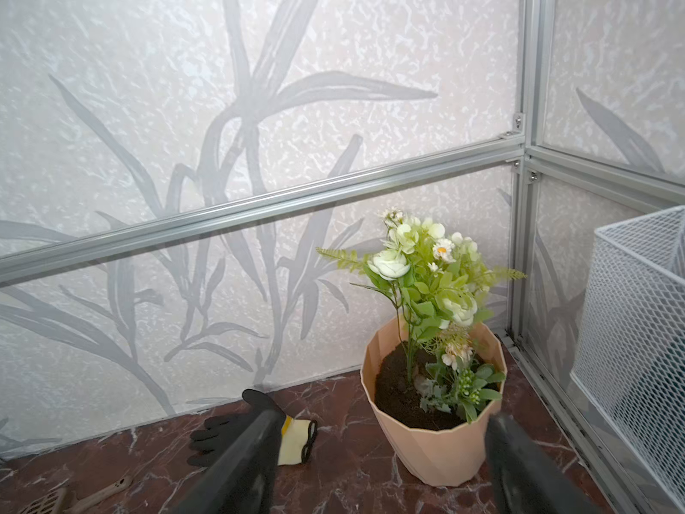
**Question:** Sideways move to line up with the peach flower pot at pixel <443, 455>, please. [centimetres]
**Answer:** right: 7.6 cm

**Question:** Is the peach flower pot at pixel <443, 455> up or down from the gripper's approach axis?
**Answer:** down

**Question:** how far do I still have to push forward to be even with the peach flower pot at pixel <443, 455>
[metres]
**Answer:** about 0.160 m

